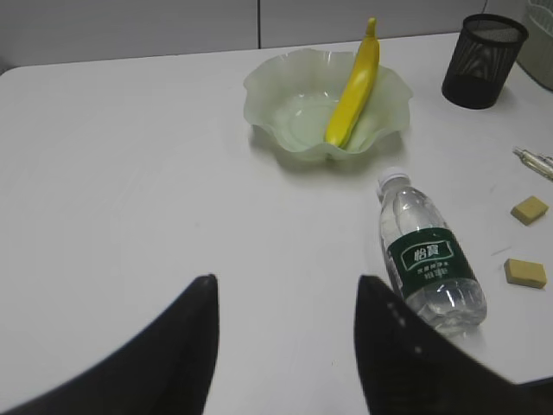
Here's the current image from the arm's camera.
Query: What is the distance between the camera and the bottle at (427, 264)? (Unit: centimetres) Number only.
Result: 36.2
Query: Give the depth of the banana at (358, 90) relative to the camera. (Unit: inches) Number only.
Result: 21.5
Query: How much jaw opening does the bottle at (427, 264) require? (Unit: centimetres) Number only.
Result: 6.5
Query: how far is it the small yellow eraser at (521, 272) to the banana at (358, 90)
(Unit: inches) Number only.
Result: 11.0
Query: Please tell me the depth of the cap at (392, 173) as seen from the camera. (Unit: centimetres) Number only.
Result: 45.6
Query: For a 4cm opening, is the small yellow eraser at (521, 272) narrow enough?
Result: Yes
